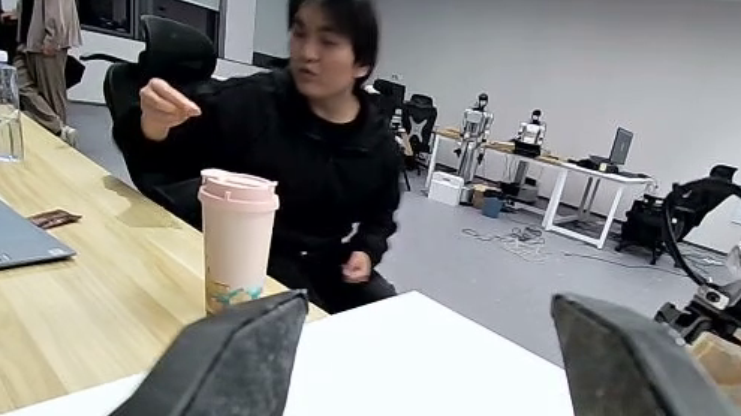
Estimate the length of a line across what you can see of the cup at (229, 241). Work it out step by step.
True span ≈ 6.2 cm
Endpoints: (204, 241), (270, 241)
Span in pixels = 270 − 204 = 66 px
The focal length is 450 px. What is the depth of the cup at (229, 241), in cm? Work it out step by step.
Distance from the camera = focal length × true span ÷ span in pixels = 450 × 6.2 ÷ 66 = 42.3 cm
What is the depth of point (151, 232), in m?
0.660
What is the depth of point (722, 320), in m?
0.238
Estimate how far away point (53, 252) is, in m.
0.538
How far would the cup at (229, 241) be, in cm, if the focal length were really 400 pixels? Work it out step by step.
Distance from the camera = focal length × true span ÷ span in pixels = 400 × 6.2 ÷ 66 = 37.6 cm
